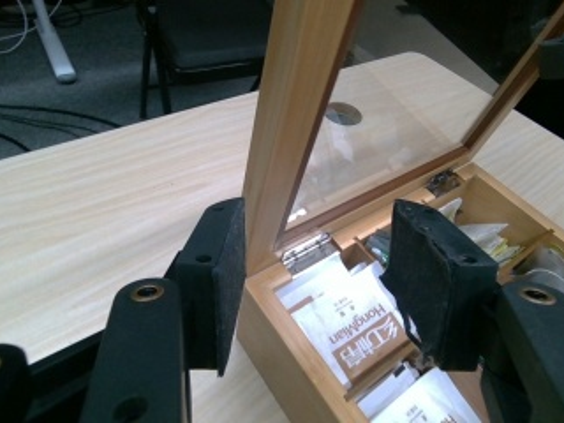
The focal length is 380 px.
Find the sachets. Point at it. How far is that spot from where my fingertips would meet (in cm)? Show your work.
Where the fingertips would meet: at (319, 236), depth ≈ 11.4 cm
Sachets: at (353, 332), depth ≈ 21.5 cm
Ahead = object depth − fingertip depth = 21.5 − 11.4 = 10.1 cm
Right of the fingertips ≈ 2.7 cm
Down from the fingertips ≈ 6.0 cm
Straight-line distance = √(ahead² + right² + down²) = √(10.1² + 2.7² + 6.0²) = 12.1 cm
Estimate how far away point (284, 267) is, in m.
0.227
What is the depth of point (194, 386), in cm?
24.4
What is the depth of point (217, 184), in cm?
36.5
